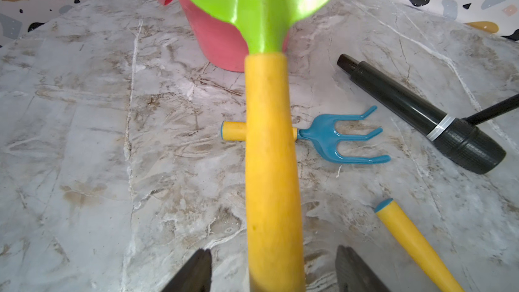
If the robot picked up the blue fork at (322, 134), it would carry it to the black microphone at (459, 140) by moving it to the right in the frame.
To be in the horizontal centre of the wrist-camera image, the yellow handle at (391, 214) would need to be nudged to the left.
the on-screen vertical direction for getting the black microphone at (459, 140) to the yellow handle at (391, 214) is down
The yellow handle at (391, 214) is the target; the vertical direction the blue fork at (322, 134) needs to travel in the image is down.
